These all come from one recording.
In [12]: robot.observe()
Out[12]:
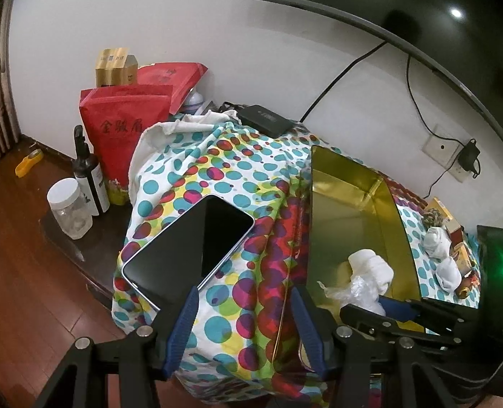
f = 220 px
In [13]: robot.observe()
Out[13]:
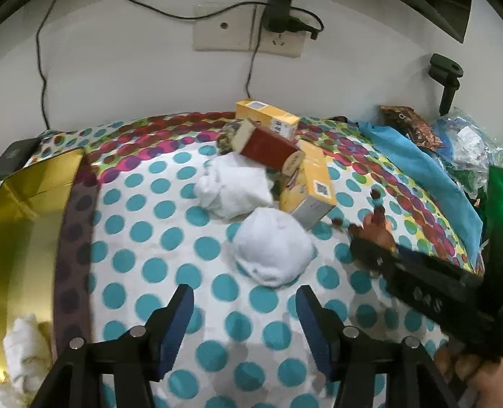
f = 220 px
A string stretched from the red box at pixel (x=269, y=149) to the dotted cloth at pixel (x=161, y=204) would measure 0.124 m.
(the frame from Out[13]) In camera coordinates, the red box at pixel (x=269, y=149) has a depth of 0.190 m.
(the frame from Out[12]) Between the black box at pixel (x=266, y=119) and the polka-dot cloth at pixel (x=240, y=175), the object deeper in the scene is the black box.
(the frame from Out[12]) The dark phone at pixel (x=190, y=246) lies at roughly 0.220 m from the camera.
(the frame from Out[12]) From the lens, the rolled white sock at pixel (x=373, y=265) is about 0.208 m away.
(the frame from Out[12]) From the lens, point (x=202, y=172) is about 0.318 m away.
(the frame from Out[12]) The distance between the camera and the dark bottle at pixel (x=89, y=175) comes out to 0.323 m.
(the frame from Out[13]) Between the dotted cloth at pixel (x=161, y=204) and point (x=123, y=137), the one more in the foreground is the dotted cloth at pixel (x=161, y=204).
